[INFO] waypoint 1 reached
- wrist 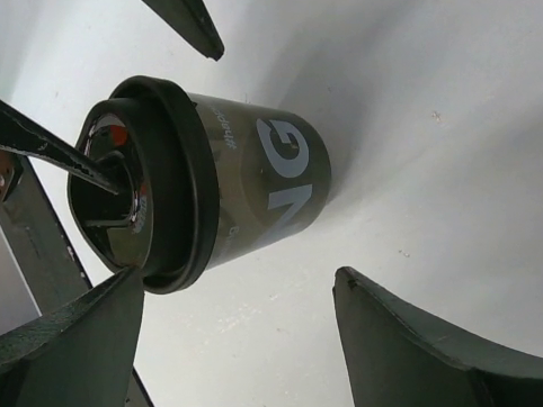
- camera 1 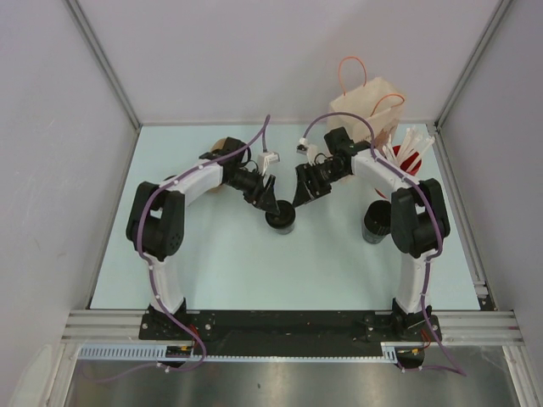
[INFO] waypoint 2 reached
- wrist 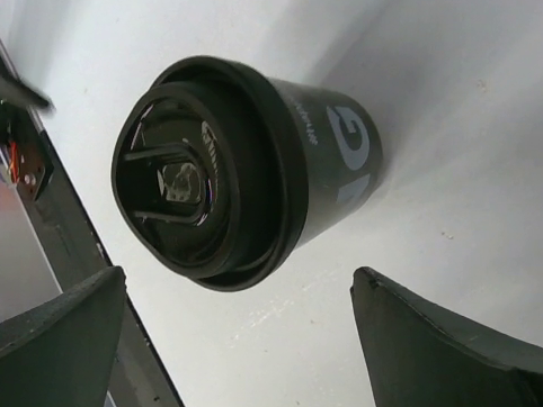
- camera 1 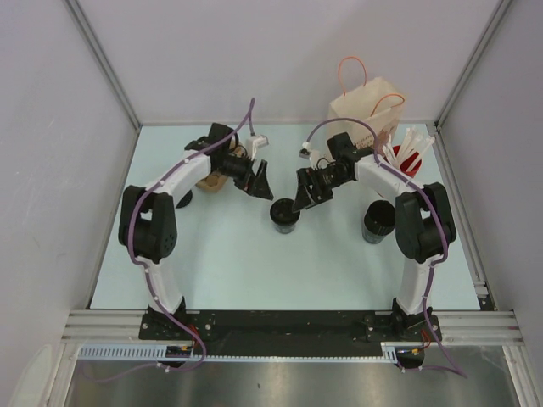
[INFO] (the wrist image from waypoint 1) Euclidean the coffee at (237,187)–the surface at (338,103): 9.5 cm.
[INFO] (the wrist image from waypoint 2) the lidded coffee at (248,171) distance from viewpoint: 14.4 cm.
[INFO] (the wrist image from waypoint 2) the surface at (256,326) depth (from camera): 30.1 cm.
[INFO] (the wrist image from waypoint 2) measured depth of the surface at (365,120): 21.6 cm.
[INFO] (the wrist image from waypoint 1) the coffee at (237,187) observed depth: 16.5 cm.
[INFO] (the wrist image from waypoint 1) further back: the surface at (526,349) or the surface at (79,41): The surface at (79,41).
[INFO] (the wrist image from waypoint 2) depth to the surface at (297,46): 24.8 cm.
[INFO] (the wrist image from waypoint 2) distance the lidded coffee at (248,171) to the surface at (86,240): 34.6 cm.
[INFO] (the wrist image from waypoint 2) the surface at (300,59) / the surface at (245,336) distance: 18.9 cm.
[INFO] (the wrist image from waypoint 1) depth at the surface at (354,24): 22.2 cm.
